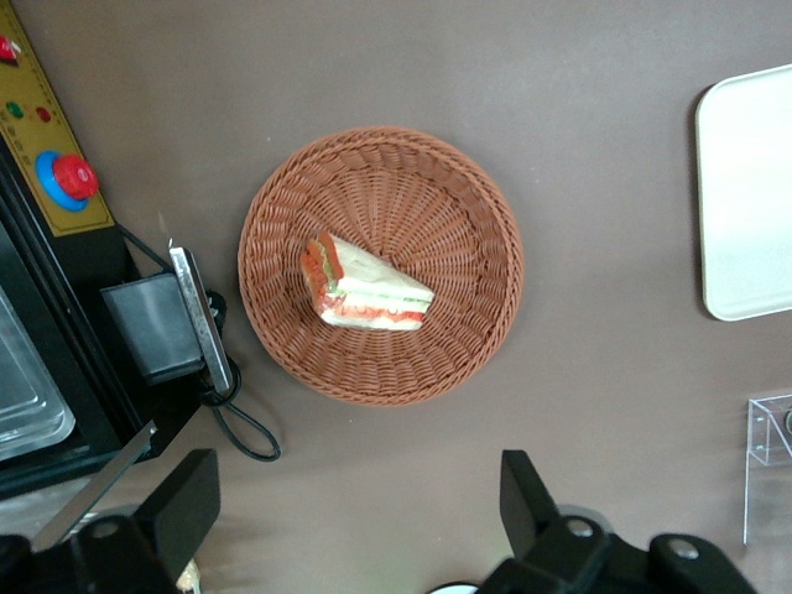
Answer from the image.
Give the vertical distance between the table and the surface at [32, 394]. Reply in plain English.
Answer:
It's 10.8cm up.
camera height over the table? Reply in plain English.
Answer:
It's 54.1cm up.
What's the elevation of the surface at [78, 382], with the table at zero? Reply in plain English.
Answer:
Its height is 14.1cm.
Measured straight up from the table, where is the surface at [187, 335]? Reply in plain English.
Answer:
Its height is 5.7cm.
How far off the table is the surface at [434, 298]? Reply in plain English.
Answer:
It's 1.5cm up.
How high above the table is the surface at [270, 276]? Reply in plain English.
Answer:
Its height is 2.7cm.
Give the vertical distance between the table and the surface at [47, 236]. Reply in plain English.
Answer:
It's 12.8cm up.
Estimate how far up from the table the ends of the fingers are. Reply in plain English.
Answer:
The drop is 39.7cm.
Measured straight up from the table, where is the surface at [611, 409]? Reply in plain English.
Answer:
Its height is 0.0cm.
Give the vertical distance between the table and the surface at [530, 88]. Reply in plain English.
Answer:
It's 0.0cm up.
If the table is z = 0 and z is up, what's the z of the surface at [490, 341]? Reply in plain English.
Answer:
Its height is 5.5cm.
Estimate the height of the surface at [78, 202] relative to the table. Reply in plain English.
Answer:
Its height is 6.5cm.
